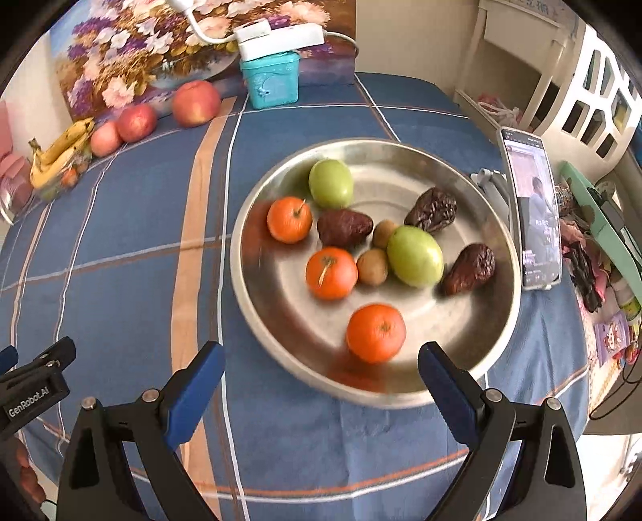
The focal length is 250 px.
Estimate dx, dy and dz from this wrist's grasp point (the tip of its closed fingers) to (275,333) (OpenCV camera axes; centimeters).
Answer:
(-2.9, 0.0, 2.0)

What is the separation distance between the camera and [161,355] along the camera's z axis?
16.6cm

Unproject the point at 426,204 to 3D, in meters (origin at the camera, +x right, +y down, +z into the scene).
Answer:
(0.093, -0.061, 0.195)

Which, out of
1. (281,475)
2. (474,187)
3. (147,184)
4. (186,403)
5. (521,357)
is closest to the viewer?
(186,403)

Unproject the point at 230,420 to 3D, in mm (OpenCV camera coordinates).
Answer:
(-65, 104, 148)

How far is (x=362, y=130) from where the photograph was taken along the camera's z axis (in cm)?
27.3

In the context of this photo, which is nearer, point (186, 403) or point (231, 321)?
point (186, 403)

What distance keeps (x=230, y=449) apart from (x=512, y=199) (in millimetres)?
321

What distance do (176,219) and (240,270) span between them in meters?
0.124

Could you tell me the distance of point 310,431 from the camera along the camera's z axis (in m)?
0.146

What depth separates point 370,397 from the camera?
5.04 inches

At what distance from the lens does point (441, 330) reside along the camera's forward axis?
0.574ft

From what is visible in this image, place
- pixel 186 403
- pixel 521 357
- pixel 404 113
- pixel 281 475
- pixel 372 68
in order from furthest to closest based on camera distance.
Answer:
pixel 372 68
pixel 404 113
pixel 521 357
pixel 281 475
pixel 186 403

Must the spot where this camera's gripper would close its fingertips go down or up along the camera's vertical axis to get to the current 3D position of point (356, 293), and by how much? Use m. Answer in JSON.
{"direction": "up", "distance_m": 0.023}

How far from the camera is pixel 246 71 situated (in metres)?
0.242

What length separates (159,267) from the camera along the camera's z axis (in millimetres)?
198

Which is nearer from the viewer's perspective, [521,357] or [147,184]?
[521,357]

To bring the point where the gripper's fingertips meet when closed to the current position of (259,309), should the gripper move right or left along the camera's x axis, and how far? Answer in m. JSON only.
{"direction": "left", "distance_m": 0.040}

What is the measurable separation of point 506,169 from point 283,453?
0.308 m

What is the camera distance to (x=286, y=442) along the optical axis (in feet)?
0.467

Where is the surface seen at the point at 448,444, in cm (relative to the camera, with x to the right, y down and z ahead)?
(9.8, 12.9, 13.7)

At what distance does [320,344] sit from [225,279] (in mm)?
93

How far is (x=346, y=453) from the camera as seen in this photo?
0.454 ft

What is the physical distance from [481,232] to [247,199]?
0.704 ft

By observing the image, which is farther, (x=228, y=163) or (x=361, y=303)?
(x=228, y=163)

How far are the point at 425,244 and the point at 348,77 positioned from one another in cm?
37.2

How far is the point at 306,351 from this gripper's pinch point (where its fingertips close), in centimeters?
3.0
